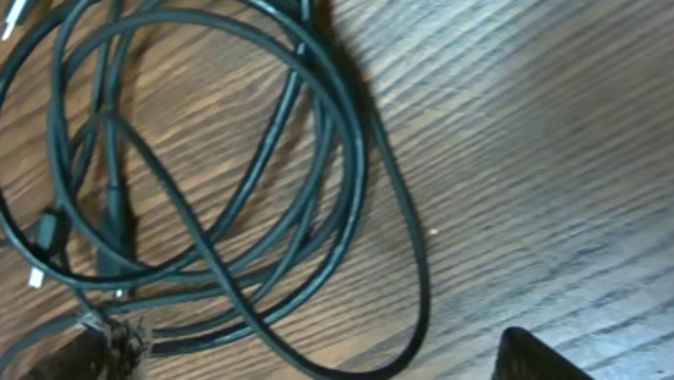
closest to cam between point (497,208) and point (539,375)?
Point (539,375) is closer to the camera.
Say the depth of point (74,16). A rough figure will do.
Roughly 179 mm.
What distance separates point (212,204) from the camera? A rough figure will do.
Roughly 203 mm.
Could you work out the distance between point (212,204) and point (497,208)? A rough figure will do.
They're about 97 mm apart.
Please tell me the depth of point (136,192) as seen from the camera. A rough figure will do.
213 mm, roughly.
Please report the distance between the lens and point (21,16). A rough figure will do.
200 mm, roughly.
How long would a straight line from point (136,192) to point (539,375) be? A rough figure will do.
Best guess: 170 mm.
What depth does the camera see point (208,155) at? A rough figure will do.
Estimated at 198 mm.
